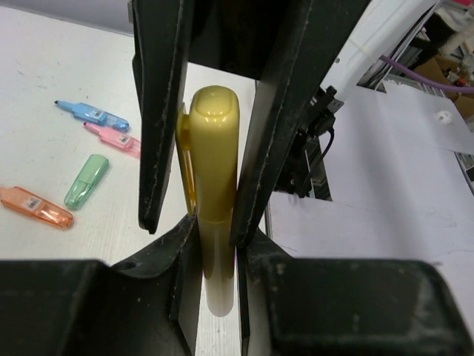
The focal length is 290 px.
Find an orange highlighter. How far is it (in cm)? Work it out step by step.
Pixel: (15, 198)
Edges: (31, 217), (40, 197)
Apparent span = √((40 − 31)² + (217 − 197)²) = 22 px
Real span ≈ 2.5 cm
Distance from the camera = focal length × real span / apparent span = 290 × 2.5 / 22 = 33.0 cm
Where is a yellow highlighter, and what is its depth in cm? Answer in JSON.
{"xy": [206, 131], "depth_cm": 8.0}
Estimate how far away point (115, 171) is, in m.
0.420
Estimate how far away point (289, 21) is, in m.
0.082
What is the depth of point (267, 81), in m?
0.098
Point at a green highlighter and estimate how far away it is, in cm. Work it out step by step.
Pixel: (96, 166)
Edges: (68, 208), (102, 156)
Apparent span = √((102 − 68)² + (208 − 156)²) = 62 px
Real span ≈ 8.4 cm
Distance from the camera = focal length × real span / apparent span = 290 × 8.4 / 62 = 39.3 cm
